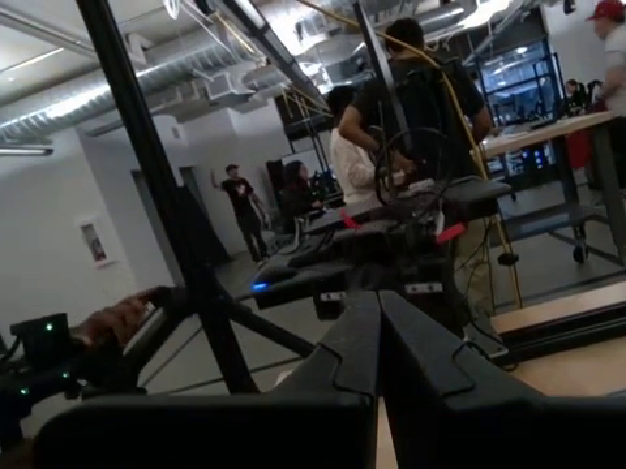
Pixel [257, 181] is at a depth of 5.41 meters.
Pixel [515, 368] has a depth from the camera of 0.62 meters.
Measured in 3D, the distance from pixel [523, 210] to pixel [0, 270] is 5.59 meters.
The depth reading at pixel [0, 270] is 5.09 meters.
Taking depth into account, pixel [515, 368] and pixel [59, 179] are 5.62 meters apart.
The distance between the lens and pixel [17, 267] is 5.11 meters.
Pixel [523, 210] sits 2.94 meters from the camera.
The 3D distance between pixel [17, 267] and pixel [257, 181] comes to 2.96 meters.
